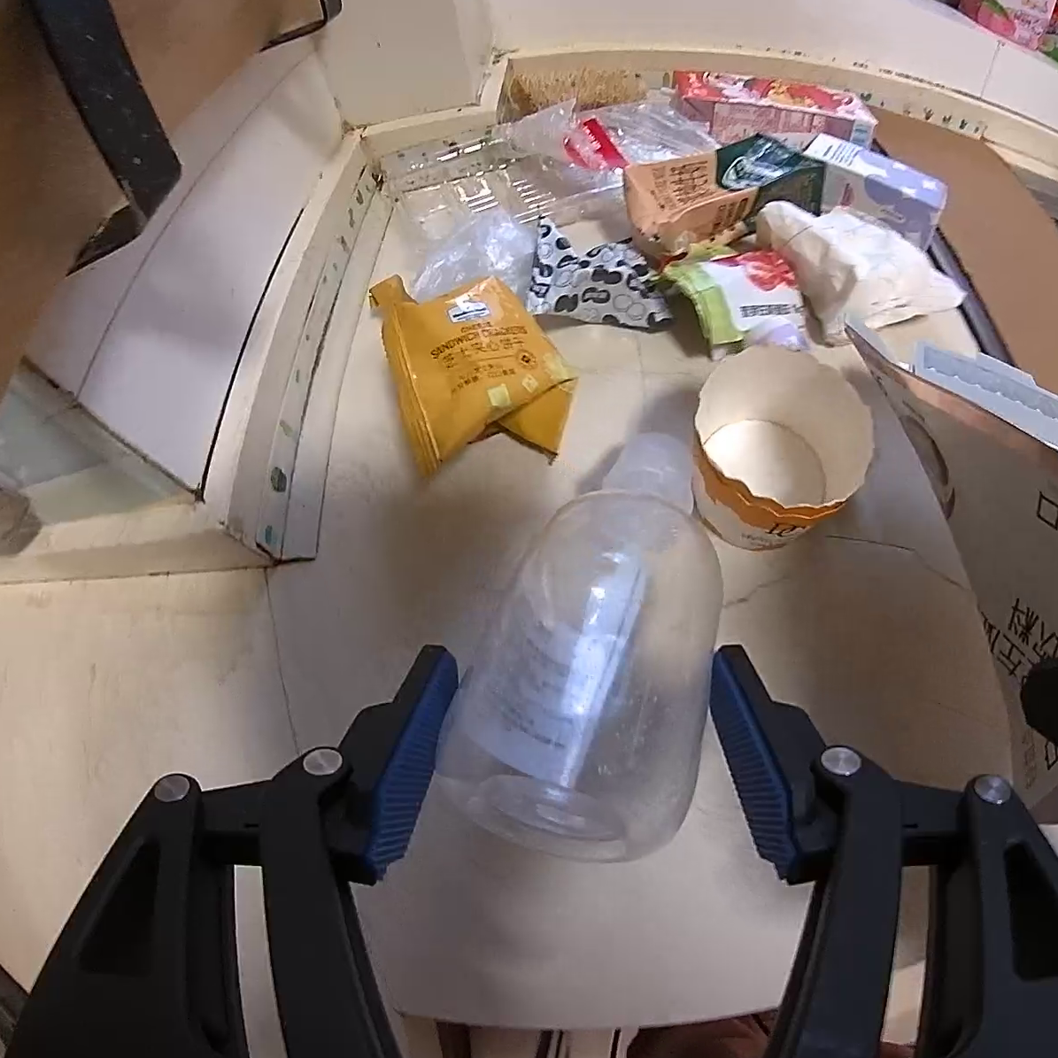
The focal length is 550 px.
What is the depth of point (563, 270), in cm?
20.2
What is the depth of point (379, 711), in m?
0.091
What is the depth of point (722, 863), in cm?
15.2
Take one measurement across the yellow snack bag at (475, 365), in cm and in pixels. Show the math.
True span ≈ 5.5 cm
Opposite edges: (396, 386), (552, 345)
Apparent span = √((552 - 396)² + (386 - 345)²) = 161 px
